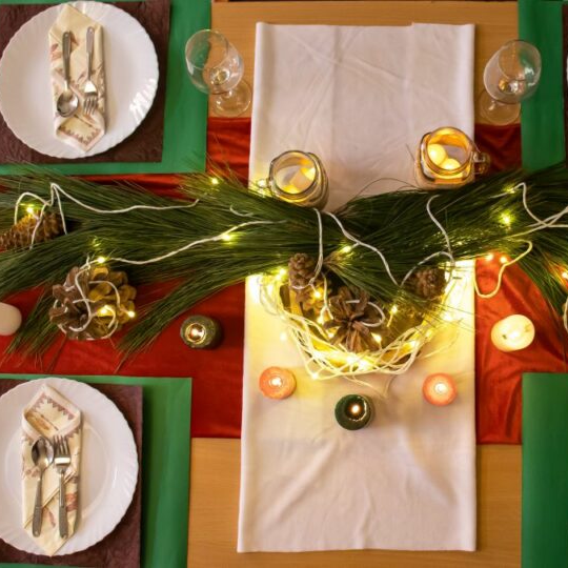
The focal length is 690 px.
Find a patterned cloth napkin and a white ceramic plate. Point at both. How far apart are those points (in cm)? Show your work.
Patterned cloth napkin: at (51, 425), depth ≈ 110.3 cm
White ceramic plate: at (95, 467), depth ≈ 109.6 cm
Gap across the image ≈ 9.8 cm
Depth gap = 110.3 − 109.6 = 0.7 cm
Straight-line distance = √(gap across the image² + depth gap²) = √(9.8² + 0.7²) = 9.8 cm
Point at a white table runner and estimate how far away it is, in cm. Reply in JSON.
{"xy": [405, 429], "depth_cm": 110.1}
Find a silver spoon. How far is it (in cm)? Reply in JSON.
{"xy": [42, 464], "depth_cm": 109.5}
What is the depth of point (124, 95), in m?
1.172
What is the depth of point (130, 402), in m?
1.116
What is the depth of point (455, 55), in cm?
117.8
